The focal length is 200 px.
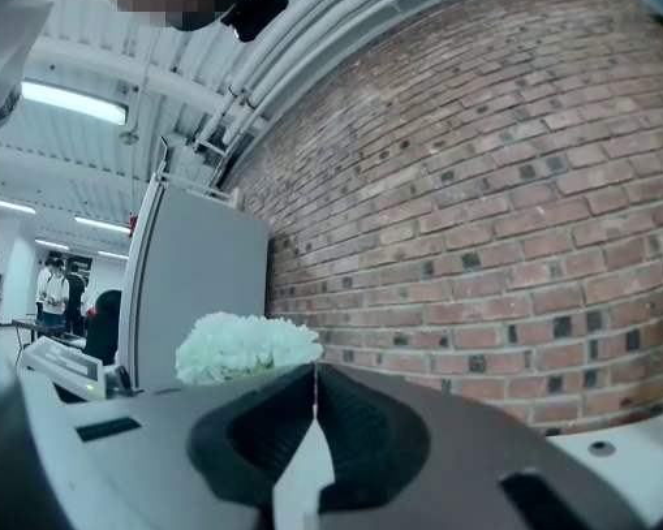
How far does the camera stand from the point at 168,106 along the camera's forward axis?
3.931 feet

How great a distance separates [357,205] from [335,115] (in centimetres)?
56.7

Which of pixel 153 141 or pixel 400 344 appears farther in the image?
pixel 153 141

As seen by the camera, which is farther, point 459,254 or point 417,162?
point 417,162

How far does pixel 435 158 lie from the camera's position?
493mm

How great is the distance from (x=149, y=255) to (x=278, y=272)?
540mm

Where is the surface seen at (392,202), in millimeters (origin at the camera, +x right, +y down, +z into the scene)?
(187, -188, 570)

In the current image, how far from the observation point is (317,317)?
69.3cm

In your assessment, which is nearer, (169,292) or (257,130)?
(169,292)

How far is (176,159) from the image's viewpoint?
5.125 ft

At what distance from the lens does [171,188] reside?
1.855 ft

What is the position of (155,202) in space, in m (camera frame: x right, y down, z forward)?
(-0.610, -0.220, 0.518)

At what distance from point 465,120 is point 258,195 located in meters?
1.20

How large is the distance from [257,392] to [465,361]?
18.83 inches

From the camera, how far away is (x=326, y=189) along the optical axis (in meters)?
0.78

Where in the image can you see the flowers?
[245, 347]

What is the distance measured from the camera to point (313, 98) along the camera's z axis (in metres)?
1.02

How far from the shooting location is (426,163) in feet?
1.68
